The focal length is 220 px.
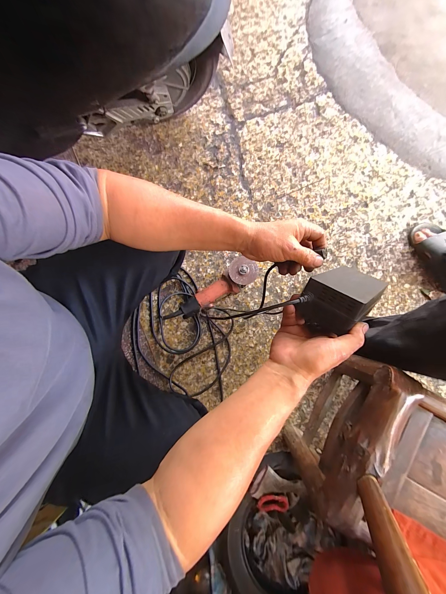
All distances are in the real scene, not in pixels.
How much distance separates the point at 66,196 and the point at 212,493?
0.350 meters

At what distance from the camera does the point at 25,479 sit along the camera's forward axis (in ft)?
0.611

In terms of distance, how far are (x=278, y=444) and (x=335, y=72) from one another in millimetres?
1337

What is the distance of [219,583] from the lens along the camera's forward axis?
0.562 meters

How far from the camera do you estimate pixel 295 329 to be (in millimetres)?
332

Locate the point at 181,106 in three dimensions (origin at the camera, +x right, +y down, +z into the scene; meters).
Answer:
(-0.152, -0.693, 0.792)

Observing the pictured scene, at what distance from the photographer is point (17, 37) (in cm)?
38.9

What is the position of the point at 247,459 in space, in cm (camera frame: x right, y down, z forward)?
(2.8, 18.1, 24.3)

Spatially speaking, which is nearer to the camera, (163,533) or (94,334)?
(163,533)

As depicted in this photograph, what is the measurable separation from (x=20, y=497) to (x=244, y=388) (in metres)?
0.228

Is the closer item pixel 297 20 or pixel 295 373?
pixel 295 373

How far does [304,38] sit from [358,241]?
86.5cm

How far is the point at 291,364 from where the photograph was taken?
0.282 meters

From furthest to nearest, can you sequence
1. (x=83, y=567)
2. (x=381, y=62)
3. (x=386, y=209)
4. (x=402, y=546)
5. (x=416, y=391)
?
(x=381, y=62)
(x=386, y=209)
(x=416, y=391)
(x=402, y=546)
(x=83, y=567)

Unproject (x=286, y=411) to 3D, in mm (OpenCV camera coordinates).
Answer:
(78, 141, 266)

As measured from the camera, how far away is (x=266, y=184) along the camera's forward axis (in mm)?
773

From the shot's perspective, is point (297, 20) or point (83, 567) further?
point (297, 20)

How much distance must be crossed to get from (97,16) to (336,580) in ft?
3.356

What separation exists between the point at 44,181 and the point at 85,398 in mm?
289

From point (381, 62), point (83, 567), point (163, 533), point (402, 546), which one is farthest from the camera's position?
point (381, 62)

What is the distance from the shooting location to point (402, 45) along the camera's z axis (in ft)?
2.854

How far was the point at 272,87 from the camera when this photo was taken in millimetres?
840

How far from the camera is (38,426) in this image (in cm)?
21.5
